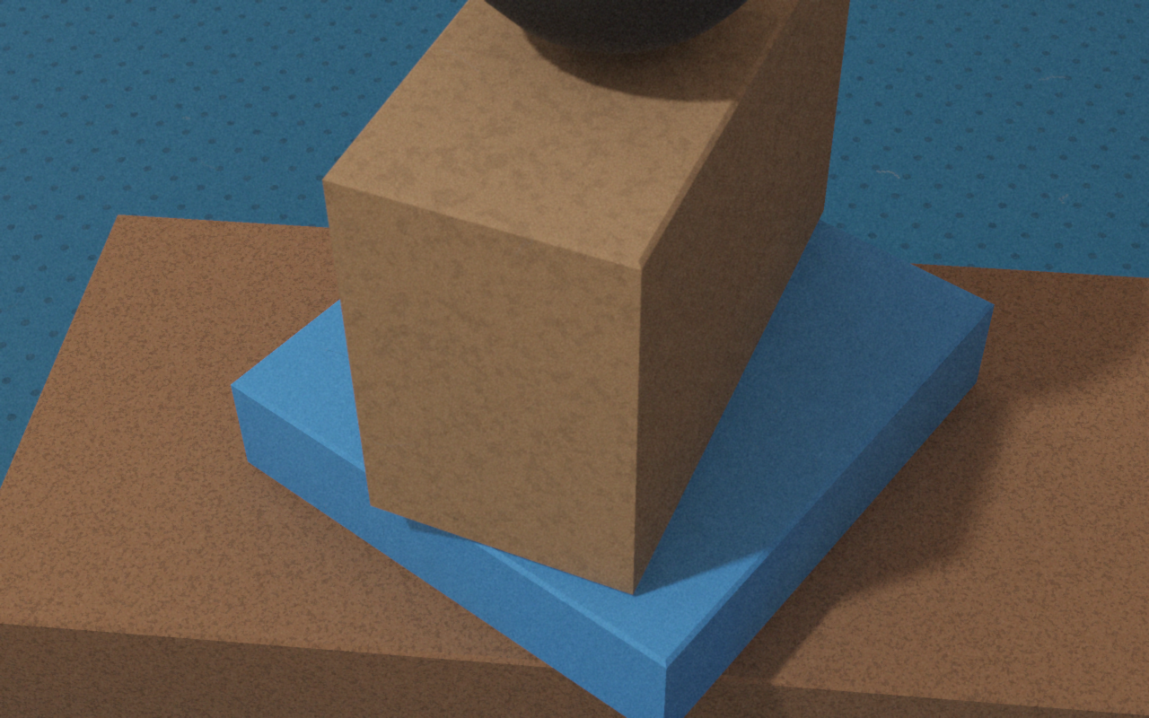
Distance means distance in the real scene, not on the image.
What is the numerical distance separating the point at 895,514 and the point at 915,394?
0.98 inches

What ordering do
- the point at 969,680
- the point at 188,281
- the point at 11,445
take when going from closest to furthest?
the point at 969,680 < the point at 188,281 < the point at 11,445

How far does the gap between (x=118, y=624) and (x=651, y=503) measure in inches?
4.13

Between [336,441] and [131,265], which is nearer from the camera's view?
[336,441]

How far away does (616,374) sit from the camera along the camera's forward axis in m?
0.25

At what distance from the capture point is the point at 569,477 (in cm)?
27.5

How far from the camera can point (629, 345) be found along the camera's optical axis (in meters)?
0.25

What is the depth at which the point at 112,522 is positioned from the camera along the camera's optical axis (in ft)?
1.09

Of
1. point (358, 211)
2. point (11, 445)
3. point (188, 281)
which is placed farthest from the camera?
point (11, 445)

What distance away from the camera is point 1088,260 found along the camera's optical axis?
0.48m

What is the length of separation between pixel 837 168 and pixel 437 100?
0.27 meters

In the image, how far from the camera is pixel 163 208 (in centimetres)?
50.0

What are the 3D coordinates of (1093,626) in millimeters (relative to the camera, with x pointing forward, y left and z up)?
(314, -94, -49)

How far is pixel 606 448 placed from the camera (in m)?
0.27

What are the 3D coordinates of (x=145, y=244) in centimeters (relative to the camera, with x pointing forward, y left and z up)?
(38.9, 9.6, 2.6)

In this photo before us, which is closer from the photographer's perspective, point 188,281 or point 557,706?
point 557,706

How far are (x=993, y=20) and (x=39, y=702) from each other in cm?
37.3

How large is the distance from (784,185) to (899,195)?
0.653 feet

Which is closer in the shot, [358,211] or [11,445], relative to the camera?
[358,211]

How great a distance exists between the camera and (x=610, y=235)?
0.788 feet

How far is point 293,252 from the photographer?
0.39 metres

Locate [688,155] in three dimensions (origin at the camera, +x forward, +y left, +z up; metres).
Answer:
(0.252, -0.017, 0.030)
